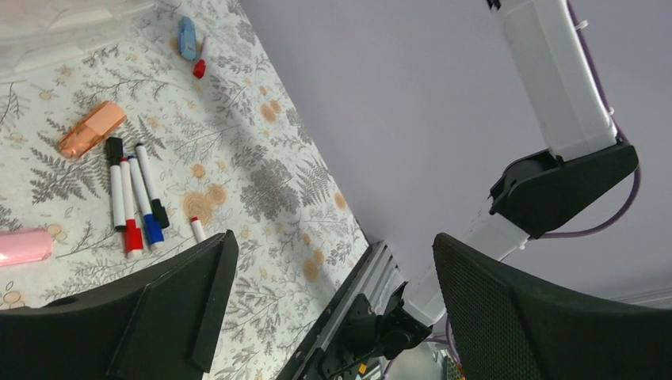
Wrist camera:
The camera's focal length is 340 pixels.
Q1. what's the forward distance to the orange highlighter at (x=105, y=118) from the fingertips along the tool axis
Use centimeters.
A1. Roughly 21.3 centimeters.

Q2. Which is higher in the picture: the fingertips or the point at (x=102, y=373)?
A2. In the picture, the fingertips appear higher than the point at (x=102, y=373).

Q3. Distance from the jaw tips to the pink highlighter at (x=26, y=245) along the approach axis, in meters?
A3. It's 0.058 meters.

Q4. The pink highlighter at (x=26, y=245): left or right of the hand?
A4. Going by the photo, left.

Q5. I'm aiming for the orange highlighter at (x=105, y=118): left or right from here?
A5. From what I can see, left.

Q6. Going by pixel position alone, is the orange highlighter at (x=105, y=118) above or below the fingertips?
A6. In the image, the orange highlighter at (x=105, y=118) is above the fingertips.

